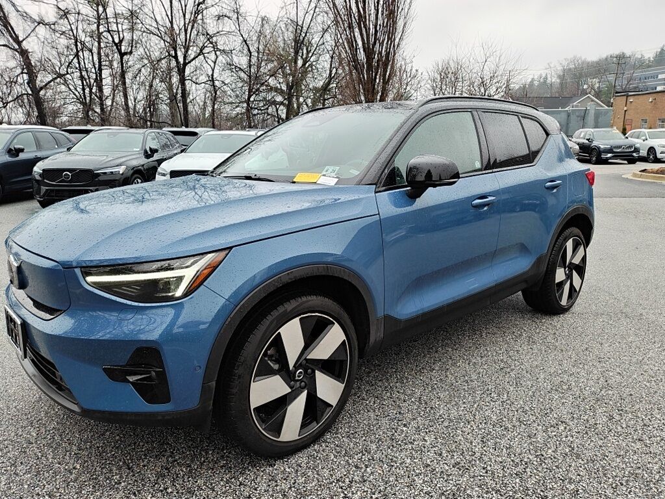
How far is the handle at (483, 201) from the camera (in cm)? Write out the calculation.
Edges: (471, 205), (496, 198)
True size ≈ 14.8 cm
Apparent size = sqrt((496 - 471)^2 + (205 - 198)^2) = 26 px
Focal length ≈ 480 px
Depth = focal length * true size / apparent size = 480 * 14.8 / 26 = 273.2 cm
